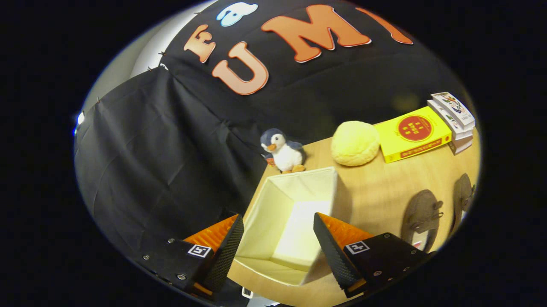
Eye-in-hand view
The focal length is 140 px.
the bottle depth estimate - not in the image
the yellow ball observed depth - 335 mm
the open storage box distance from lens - 346 mm
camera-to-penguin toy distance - 508 mm
